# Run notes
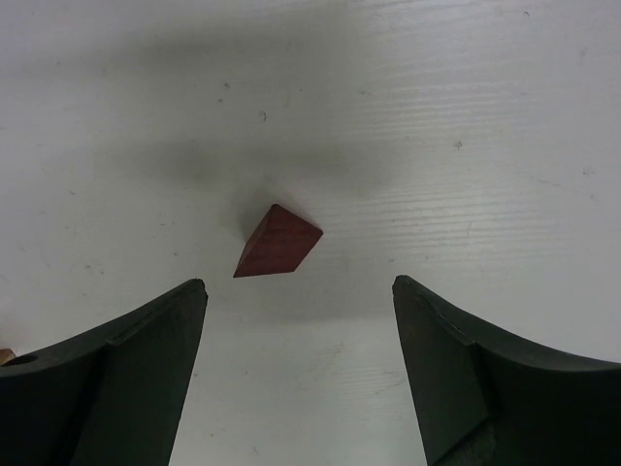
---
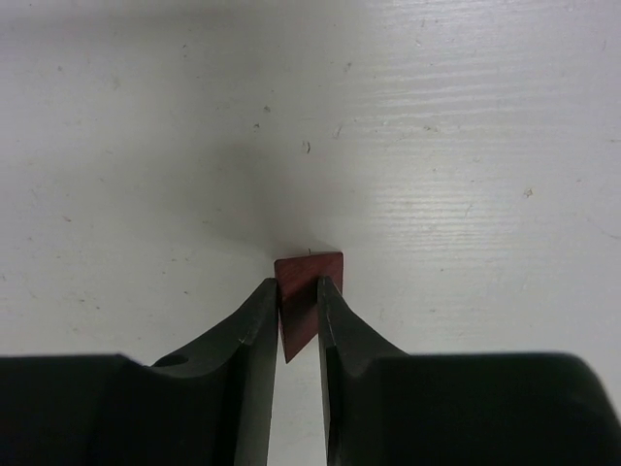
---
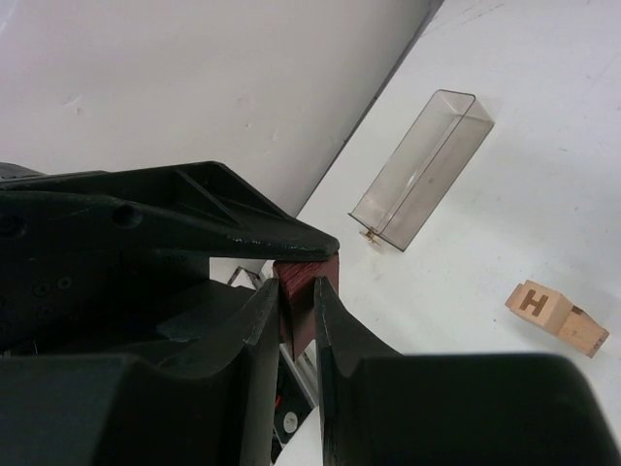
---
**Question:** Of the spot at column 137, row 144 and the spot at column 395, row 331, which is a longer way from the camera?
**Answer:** the spot at column 137, row 144

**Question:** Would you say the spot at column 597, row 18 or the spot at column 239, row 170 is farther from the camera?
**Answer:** the spot at column 239, row 170

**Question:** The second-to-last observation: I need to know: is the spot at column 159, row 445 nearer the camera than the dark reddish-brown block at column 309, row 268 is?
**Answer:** yes

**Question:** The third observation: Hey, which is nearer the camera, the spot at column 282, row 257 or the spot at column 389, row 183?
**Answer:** the spot at column 282, row 257

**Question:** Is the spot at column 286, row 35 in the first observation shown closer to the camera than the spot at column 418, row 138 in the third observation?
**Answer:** yes

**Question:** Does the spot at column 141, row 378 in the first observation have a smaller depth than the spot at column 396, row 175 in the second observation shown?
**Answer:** yes

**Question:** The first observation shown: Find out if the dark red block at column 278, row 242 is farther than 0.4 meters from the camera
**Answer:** no

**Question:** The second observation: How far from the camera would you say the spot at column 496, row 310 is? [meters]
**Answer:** 0.175 meters

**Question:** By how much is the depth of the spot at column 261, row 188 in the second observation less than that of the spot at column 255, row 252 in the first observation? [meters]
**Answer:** 0.033 meters

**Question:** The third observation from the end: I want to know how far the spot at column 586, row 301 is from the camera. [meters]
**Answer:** 0.208 meters

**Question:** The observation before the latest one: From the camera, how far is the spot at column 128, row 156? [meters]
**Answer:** 0.139 meters

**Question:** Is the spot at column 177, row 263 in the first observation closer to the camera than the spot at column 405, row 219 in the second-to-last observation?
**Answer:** no

